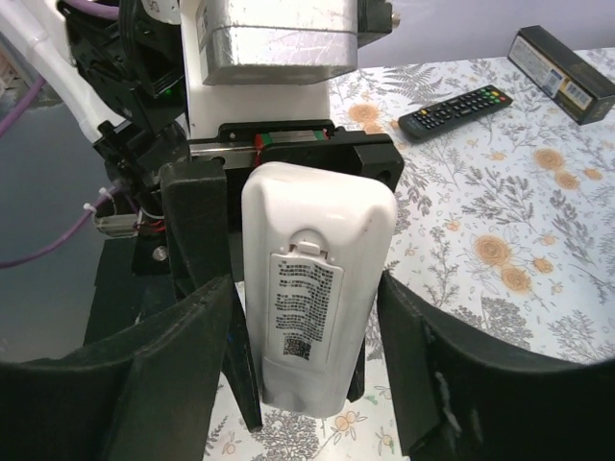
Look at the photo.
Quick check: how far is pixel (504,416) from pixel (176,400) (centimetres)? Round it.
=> The direct distance between pixel (504,416) and pixel (176,400) works out to 7 centimeters.
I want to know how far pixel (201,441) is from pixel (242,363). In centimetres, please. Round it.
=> The actual distance between pixel (201,441) and pixel (242,363) is close to 5 centimeters.
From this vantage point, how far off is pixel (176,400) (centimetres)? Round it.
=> In this image, the depth of pixel (176,400) is roughly 9 centimeters.
